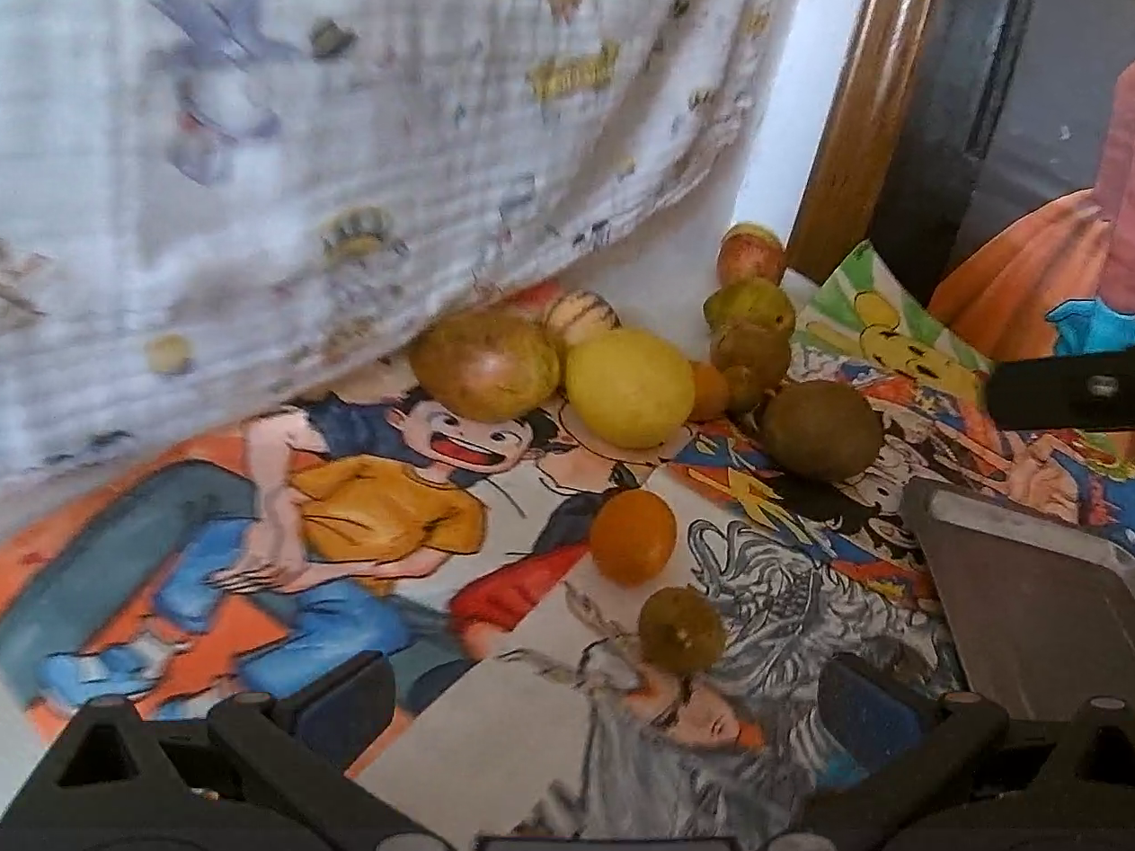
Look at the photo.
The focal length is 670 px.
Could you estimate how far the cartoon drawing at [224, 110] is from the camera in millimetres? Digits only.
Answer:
144
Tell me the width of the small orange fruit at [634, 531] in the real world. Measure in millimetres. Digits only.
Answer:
29
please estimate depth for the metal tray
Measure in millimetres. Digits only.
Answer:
288
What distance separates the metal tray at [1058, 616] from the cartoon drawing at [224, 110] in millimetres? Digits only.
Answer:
413
